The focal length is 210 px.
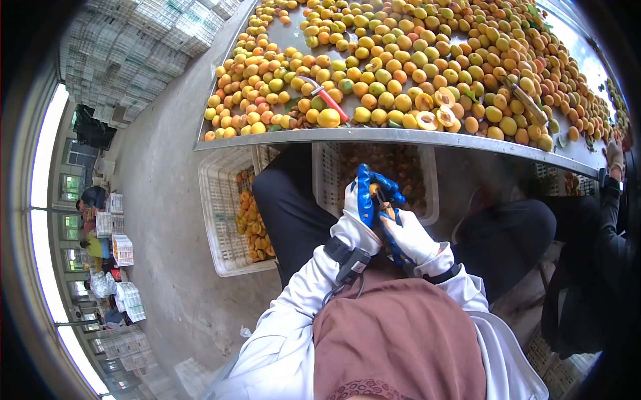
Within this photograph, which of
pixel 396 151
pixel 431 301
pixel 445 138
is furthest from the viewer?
pixel 396 151

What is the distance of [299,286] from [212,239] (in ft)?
1.952

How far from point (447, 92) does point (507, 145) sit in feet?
0.544

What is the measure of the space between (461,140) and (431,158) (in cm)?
17.8

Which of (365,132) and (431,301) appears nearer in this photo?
(431,301)

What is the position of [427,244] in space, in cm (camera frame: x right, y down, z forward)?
(17.4, 8.0, 32.4)

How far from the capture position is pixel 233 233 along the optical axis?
89.2 cm

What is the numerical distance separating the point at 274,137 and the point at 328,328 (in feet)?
1.345

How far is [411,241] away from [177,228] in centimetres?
160.9

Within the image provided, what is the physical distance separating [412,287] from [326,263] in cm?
16.2

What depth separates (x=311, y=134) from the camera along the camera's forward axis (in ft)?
1.384

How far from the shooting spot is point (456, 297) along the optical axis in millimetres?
275

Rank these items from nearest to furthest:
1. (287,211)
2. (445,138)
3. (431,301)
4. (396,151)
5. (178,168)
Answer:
(431,301)
(445,138)
(287,211)
(396,151)
(178,168)

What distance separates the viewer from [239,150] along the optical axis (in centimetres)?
83.4

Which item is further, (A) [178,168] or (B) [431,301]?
(A) [178,168]

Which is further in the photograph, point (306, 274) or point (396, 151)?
point (396, 151)

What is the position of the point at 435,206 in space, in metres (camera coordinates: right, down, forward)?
(0.284, 0.018, 0.493)

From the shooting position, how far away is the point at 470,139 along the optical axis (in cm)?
31.0

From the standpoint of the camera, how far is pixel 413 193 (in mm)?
622

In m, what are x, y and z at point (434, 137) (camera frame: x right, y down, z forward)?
(0.199, -0.116, 0.335)

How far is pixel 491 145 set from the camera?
0.292 meters

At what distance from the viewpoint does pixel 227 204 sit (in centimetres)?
91.1

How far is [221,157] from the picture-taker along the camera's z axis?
32.29 inches
